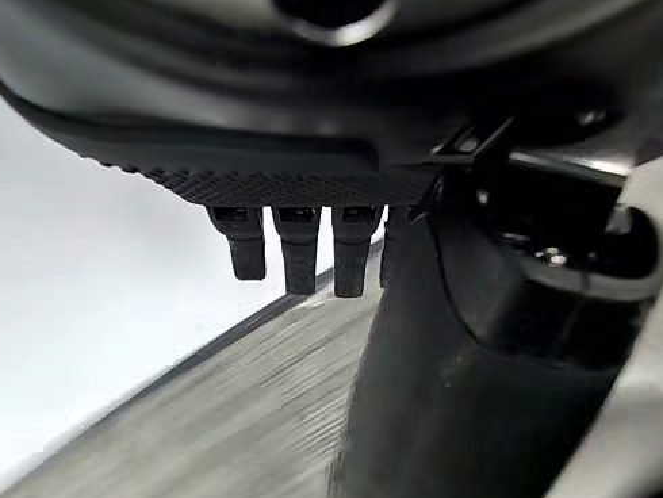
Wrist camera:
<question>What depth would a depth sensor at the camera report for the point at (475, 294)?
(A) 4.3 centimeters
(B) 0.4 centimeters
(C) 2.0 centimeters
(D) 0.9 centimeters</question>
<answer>A</answer>
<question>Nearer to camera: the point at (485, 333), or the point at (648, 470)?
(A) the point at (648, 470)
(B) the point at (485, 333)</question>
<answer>B</answer>
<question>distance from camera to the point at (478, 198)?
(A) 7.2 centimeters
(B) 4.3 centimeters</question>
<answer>B</answer>
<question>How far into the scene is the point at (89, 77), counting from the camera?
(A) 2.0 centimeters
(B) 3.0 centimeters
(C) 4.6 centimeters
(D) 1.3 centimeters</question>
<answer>C</answer>
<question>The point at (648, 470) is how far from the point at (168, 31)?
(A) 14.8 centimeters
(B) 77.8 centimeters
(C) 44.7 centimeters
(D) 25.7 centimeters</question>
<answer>D</answer>
